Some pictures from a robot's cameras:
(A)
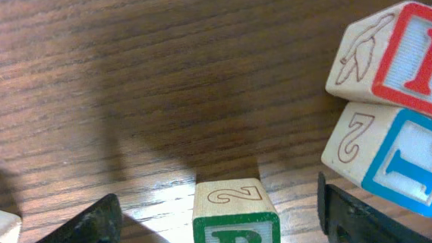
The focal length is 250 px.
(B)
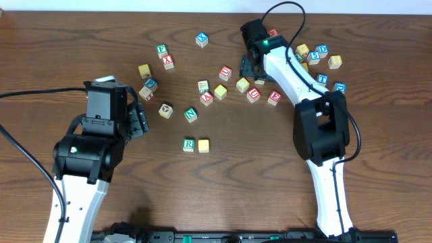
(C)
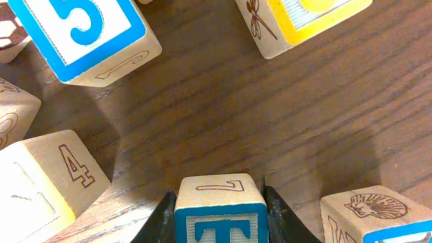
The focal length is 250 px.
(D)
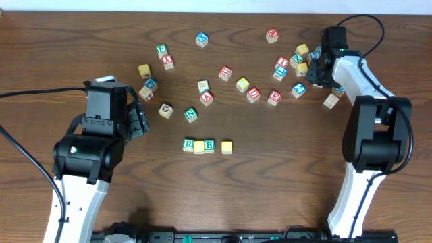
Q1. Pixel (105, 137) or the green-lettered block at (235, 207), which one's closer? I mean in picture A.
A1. the green-lettered block at (235, 207)

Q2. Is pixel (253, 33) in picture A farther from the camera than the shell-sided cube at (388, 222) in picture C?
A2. yes

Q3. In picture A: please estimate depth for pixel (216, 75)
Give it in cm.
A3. 10.7 centimeters

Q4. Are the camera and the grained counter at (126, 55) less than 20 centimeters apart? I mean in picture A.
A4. yes

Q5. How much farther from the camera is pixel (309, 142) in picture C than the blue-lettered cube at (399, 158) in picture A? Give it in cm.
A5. 2.7 centimeters

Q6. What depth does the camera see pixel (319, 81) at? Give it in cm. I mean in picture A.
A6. 11.0 centimeters

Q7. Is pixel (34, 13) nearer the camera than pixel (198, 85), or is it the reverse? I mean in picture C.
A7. pixel (34, 13)

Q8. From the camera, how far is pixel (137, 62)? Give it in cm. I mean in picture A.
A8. 10.5 centimeters

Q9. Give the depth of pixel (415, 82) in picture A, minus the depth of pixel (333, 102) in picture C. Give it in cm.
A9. -2.9 centimeters

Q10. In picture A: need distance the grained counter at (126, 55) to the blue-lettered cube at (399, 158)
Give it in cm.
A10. 11.0 centimeters

